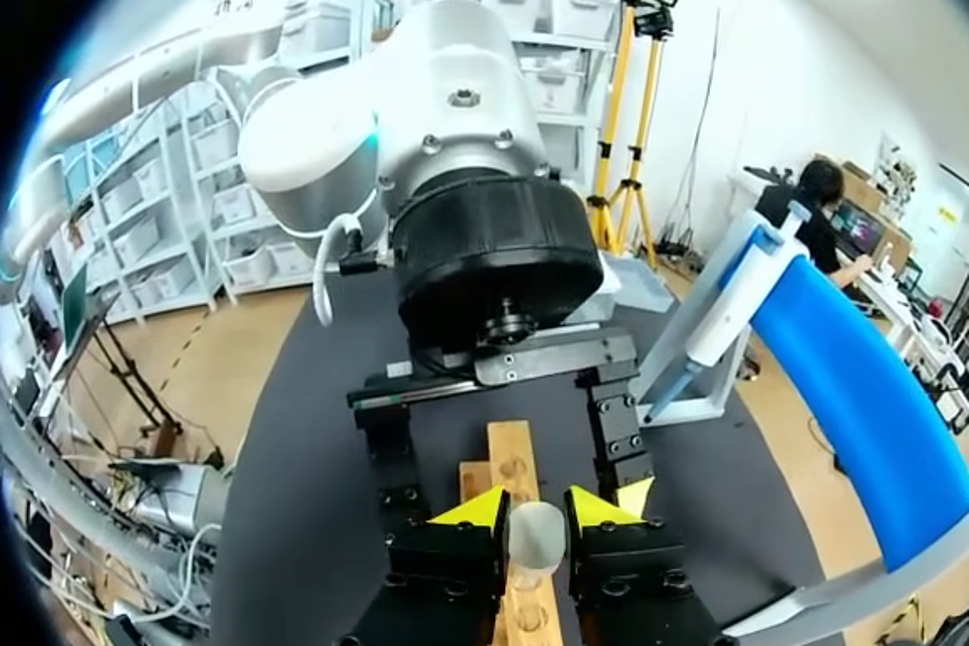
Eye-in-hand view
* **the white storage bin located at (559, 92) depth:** 1281mm
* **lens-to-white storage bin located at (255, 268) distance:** 1559mm
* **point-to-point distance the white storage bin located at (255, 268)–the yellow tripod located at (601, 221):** 2034mm
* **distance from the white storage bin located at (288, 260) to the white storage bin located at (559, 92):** 1739mm
